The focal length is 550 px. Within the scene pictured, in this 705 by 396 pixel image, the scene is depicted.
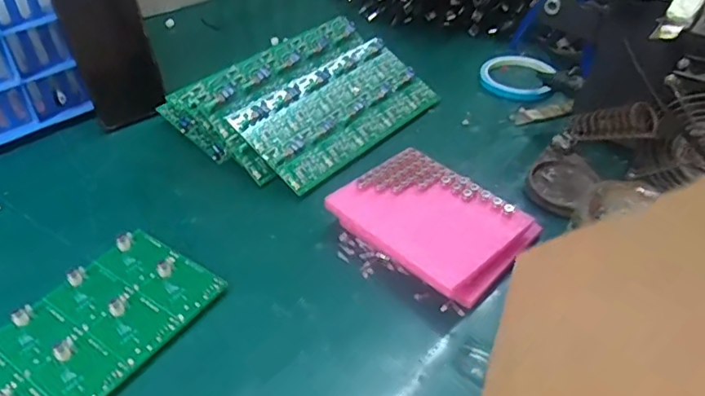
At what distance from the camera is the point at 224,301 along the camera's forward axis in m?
0.427

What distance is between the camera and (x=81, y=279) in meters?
0.434

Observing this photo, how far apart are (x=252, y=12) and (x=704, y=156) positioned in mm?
689

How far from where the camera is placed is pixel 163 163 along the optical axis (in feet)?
1.804

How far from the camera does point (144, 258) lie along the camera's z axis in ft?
1.482

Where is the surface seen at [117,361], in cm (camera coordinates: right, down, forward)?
(-16.2, 11.3, 38.2)

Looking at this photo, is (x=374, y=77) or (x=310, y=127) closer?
(x=310, y=127)

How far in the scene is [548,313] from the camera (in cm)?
35.1

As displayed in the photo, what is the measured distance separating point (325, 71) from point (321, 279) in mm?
250

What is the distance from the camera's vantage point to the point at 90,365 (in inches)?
14.92

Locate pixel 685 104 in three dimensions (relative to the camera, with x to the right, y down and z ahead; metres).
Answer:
(0.273, -0.077, 0.453)

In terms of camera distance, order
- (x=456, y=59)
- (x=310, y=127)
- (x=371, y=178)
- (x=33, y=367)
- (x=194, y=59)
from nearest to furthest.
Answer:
1. (x=33, y=367)
2. (x=371, y=178)
3. (x=310, y=127)
4. (x=456, y=59)
5. (x=194, y=59)

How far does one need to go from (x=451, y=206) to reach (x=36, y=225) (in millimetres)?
365

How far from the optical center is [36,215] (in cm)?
50.1

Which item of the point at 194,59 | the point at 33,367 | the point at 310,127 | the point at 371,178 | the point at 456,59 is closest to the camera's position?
the point at 33,367

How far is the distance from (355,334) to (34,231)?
0.299 m

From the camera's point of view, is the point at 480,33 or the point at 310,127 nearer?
the point at 310,127

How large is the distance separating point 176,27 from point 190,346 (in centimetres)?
52.7

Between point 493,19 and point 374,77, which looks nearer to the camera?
point 374,77

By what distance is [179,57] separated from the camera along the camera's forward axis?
783 mm

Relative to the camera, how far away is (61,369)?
0.376m

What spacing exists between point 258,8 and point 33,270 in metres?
0.599

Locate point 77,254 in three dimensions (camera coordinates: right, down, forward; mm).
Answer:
(-228, 47, 458)
